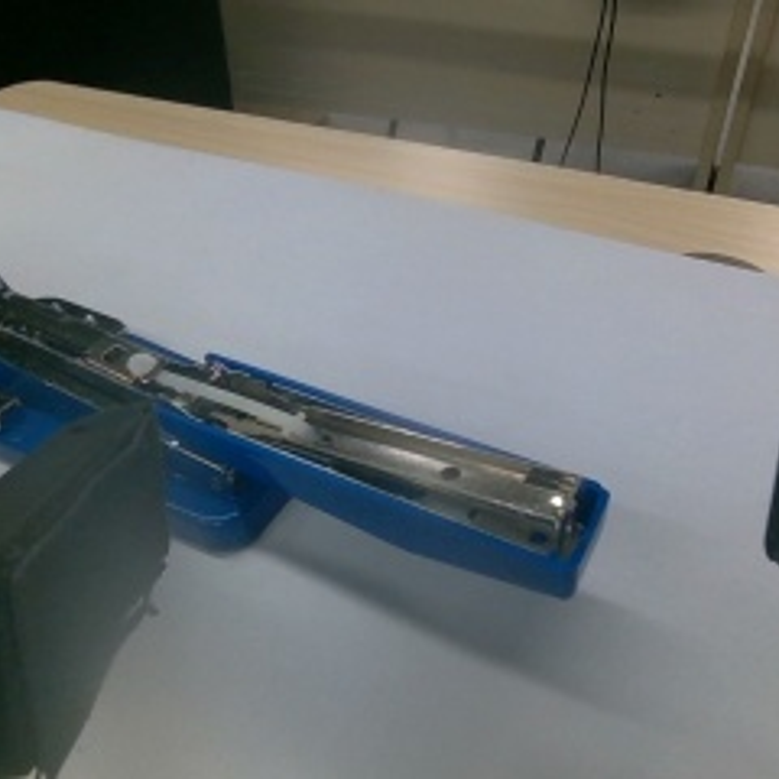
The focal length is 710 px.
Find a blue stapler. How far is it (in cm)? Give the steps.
Location: (271, 443)
Opposite edges: (215, 548), (276, 376)
Apparent span = sqrt((276 - 215)^2 + (548 - 376)^2) = 182 px
Actual span ≈ 4.7 cm
Distance from the camera = focal length * actual span / apparent span = 710 * 4.7 / 182 = 18.3 cm
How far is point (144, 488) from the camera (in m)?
0.083
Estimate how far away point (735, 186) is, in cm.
130.5
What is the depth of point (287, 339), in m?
0.252
